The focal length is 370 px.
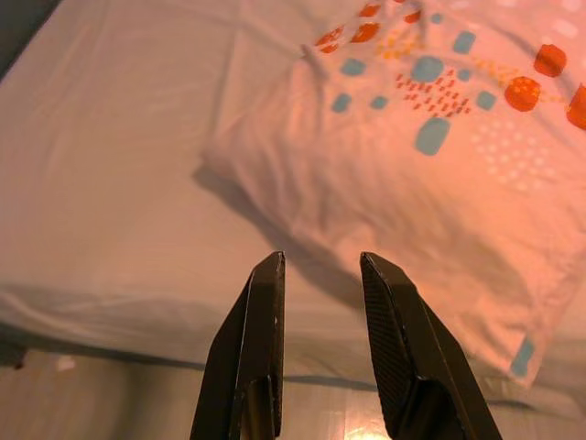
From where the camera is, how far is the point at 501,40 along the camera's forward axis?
1.168ft

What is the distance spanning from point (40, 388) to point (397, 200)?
34.58 inches

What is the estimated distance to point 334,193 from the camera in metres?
0.343

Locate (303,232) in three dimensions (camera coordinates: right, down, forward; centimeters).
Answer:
(0.9, 1.6, 37.1)

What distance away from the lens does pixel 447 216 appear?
30.7 centimetres

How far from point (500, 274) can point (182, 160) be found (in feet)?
1.336

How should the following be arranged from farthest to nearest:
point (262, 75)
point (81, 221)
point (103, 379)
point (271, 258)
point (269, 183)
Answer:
point (103, 379) → point (262, 75) → point (81, 221) → point (269, 183) → point (271, 258)

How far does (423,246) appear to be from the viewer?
31.6 centimetres

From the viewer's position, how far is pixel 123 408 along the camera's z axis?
2.576ft

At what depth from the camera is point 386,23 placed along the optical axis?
16.62 inches

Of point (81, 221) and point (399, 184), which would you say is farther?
point (81, 221)

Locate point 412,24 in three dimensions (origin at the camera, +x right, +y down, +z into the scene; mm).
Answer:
(129, -208, 403)

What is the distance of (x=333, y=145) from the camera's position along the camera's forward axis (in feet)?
1.142

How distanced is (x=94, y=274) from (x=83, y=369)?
50.5cm

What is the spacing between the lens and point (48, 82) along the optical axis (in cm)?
63.3

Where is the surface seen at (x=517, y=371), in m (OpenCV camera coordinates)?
(0.183, 0.127, 0.303)

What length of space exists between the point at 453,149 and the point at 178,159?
36.1 centimetres

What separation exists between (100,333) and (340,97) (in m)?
0.403

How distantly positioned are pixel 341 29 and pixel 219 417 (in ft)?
1.559

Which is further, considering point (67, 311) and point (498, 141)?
point (67, 311)

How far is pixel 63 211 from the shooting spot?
1.614 feet

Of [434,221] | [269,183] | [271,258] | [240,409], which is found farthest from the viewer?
[269,183]

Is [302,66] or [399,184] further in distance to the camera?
[302,66]
